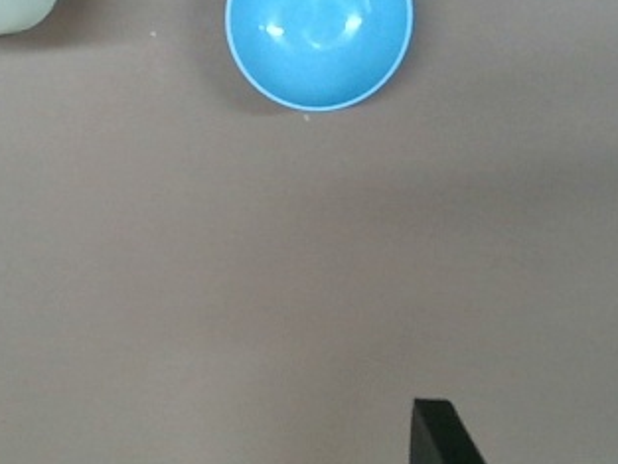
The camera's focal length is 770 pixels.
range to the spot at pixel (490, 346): 69.3cm
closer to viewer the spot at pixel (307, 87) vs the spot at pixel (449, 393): The spot at pixel (307, 87)
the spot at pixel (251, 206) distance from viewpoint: 64.3cm
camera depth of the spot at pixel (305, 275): 66.3cm
